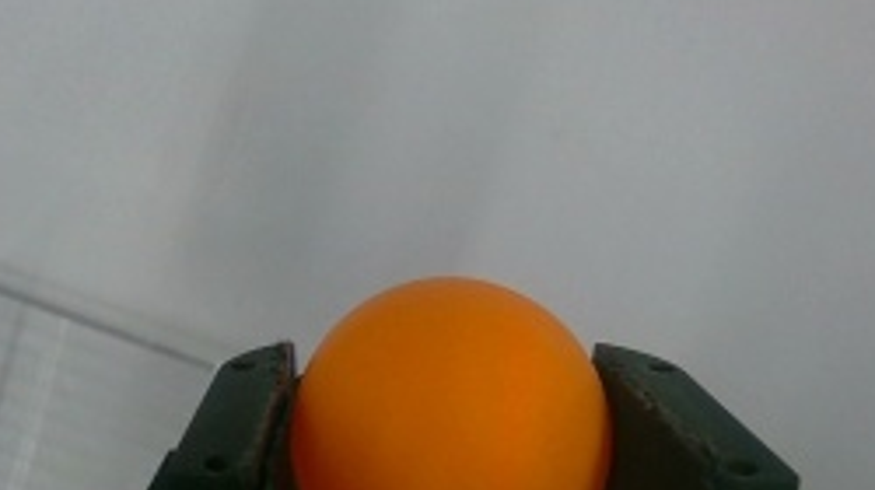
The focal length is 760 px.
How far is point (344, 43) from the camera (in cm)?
29.0
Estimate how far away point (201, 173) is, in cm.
30.4
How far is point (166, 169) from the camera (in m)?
0.307
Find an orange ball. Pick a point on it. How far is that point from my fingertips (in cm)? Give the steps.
Where the fingertips would meet: pixel (443, 407), depth ≈ 11.4 cm
Orange ball: pixel (453, 418), depth ≈ 7.6 cm
Forward = object depth - fingertip depth = 7.6 - 11.4 = -3.8 cm
Right of the fingertips ≈ -0.2 cm
Down from the fingertips ≈ -0.1 cm
Total distance = √(forward² + right² + down²) = √((-3.8)² + (-0.2)² + (-0.1)²) = 3.8 cm
